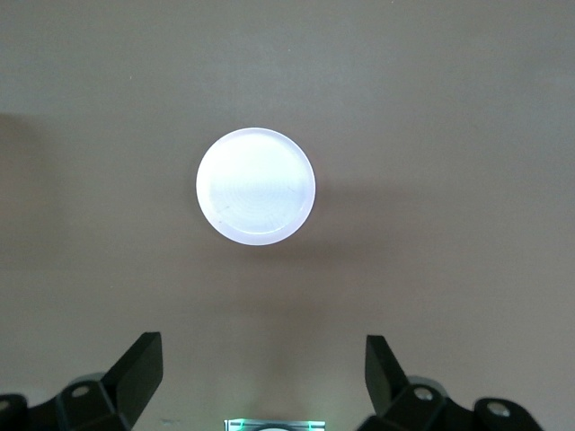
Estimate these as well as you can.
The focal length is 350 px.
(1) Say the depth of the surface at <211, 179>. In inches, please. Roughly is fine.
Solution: I'd say 22 inches.
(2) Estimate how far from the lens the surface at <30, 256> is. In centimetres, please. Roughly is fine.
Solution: About 59 centimetres from the camera.
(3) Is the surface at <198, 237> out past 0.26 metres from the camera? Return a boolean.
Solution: true
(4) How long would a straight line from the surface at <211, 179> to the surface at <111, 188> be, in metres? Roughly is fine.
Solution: That's roughly 0.17 metres.
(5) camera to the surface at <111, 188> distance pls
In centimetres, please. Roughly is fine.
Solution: It's roughly 56 centimetres from the lens.
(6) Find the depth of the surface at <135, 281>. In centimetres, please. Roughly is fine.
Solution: I'd say 60 centimetres.
